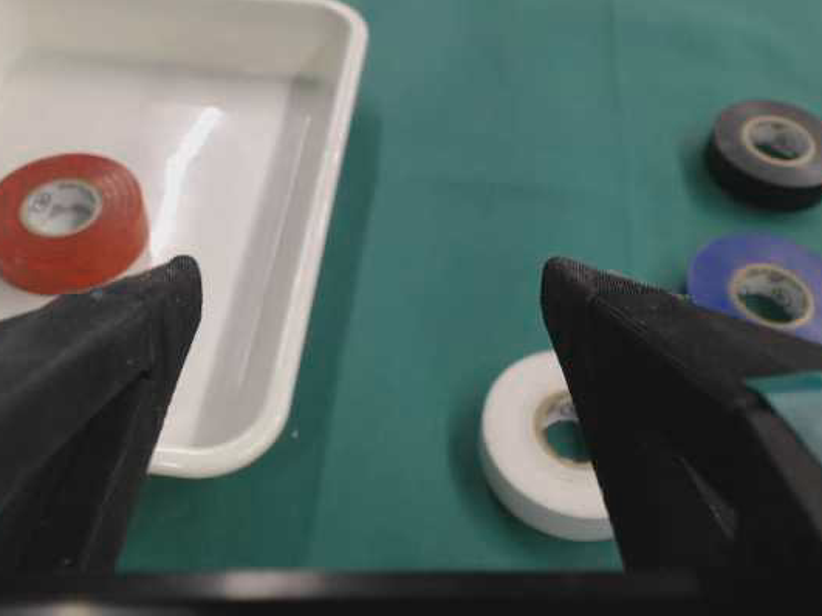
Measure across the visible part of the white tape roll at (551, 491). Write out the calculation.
True span ≈ 6.8 cm
Edge pixels: (507, 371), (560, 536)
Apparent span = √((560 - 507)² + (536 - 371)²) = 173 px
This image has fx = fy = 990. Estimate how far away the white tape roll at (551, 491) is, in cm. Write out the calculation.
Depth = focal length × true span / apparent span = 990 × 6.8 / 173 = 38.9 cm
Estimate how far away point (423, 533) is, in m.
0.377
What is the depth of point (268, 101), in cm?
54.3
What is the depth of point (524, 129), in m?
0.533
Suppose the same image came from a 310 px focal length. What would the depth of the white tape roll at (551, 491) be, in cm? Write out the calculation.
Depth = focal length × true span / apparent span = 310 × 6.8 / 173 = 12.2 cm
